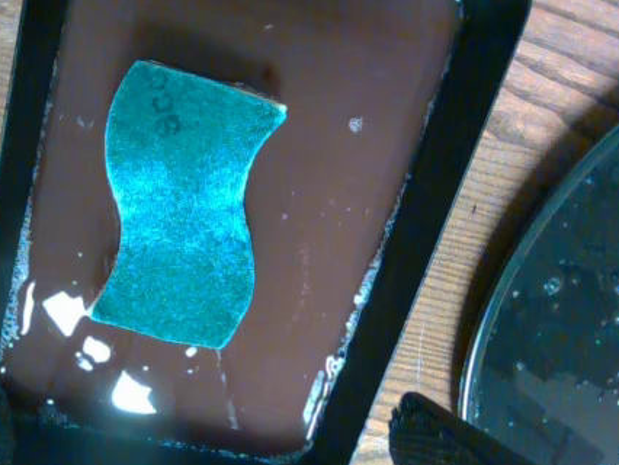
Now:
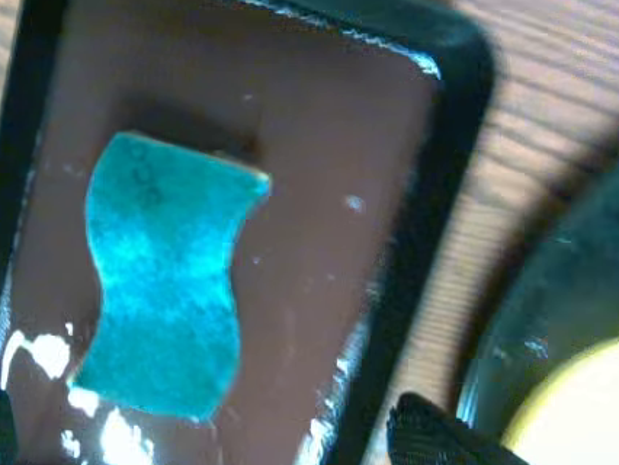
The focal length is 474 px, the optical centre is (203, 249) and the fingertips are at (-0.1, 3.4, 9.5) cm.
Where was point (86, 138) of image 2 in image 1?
[104, 69]
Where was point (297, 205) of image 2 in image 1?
[314, 137]
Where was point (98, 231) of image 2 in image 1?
[116, 162]
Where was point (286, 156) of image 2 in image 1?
[304, 86]
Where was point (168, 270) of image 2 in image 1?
[186, 201]
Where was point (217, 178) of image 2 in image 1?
[235, 107]
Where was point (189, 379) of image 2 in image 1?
[206, 311]
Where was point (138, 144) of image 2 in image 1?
[157, 72]
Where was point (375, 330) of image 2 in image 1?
[391, 267]
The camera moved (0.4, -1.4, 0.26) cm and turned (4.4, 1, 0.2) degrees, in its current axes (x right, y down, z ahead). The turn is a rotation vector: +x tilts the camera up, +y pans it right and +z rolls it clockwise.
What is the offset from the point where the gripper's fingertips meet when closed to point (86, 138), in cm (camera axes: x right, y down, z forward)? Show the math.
Match in image 1: (104, 69)
Lens distortion: small
Without the rotation = (104, 69) rotated by (-4.4, -1, -0.2) degrees = (97, 109)
Shift in y = 109 - 138 = -29 px
Pixels from centre = 109 - 249 = -140 px
Depth = (focal length * move down - pixels from centre * move ahead) / shift = (474 * (-1.4) - (-140) * 0.26) / (-29) = (-663.6 - (-36.4)) / (-29) = -627.2 / (-29) = 21.6 cm
Right of the camera = (x - centre x) * depth / focal length = (86 - 203) * 21.6 / 474 = -5.3 cm
Down from the camera = (y - centre y) * depth / focal length = (138 - 249) * 21.6 / 474 = -5.1 cm
Offset = (right, down, depth) - fingertips = (-5.3, -5.1, 21.6) - (-0.1, 3.4, 9.5) = (-5.2, -8.5, 12.1) cm
Would the fingertips close on that exact spot? no
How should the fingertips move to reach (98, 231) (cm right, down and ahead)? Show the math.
Match in image 1: (116, 162)
Lens distortion: small
Without the rotation = (116, 162) rotated by (-4.4, -1, -0.2) degrees = (108, 199)
Shift in y = 199 - 231 = -32 px
Pixels from centre = 199 - 249 = -50 px
Depth = (focal length * move down - pixels from centre * move ahead) / shift = (474 * (-1.4) - (-50) * 0.26) / (-32) = (-663.6 - (-13)) / (-32) = -650.6 / (-32) = 20.3 cm
Right of the camera = (x - centre x) * depth / focal length = (98 - 203) * 20.3 / 474 = -4.5 cm
Down from the camera = (y - centre y) * depth / focal length = (231 - 249) * 20.3 / 474 = -0.8 cm
Offset = (right, down, depth) - fingertips = (-4.5, -0.8, 20.3) - (-0.1, 3.4, 9.5) = (-4.4, -4.2, 10.8) cm
Would the fingertips close on that exact spot? no
